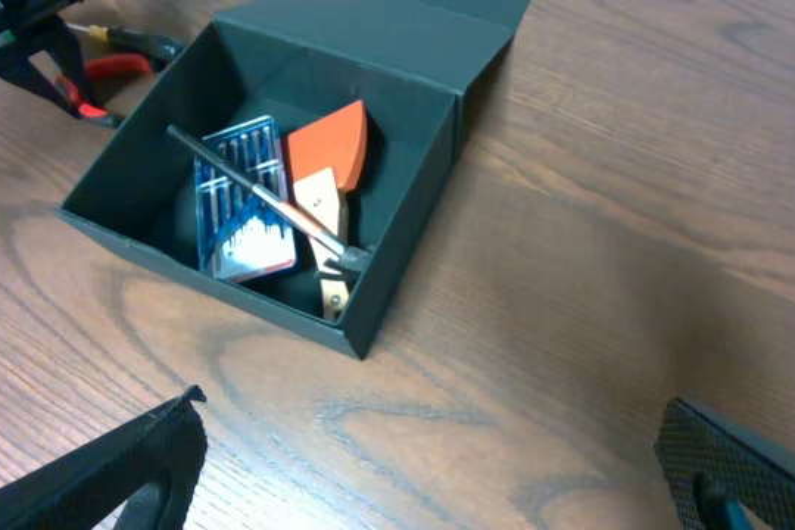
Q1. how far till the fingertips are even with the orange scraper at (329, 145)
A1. 294 mm

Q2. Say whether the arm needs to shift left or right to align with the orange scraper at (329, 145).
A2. left

